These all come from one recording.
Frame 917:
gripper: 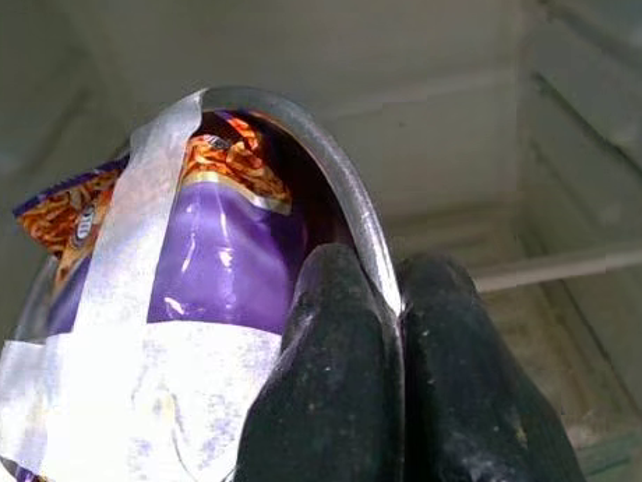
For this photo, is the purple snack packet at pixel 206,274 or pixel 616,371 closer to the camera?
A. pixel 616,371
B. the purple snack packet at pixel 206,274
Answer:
B
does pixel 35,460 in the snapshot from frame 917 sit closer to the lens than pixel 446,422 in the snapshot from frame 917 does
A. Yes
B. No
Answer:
B
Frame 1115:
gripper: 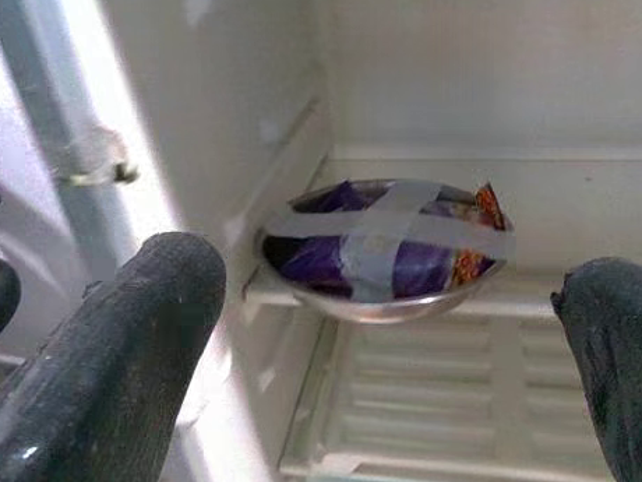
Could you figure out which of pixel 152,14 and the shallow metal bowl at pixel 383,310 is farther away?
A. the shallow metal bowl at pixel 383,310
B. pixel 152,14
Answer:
A
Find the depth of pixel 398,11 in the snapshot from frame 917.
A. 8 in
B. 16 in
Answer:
B
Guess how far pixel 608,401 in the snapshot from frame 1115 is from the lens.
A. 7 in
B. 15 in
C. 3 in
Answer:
C
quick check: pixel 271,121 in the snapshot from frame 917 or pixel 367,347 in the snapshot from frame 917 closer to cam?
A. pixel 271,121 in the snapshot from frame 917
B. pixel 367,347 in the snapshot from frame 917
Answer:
B
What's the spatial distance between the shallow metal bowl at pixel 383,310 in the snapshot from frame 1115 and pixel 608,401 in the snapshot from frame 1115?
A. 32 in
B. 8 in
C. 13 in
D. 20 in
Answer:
B
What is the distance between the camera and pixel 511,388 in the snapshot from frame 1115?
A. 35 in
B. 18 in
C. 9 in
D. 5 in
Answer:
B
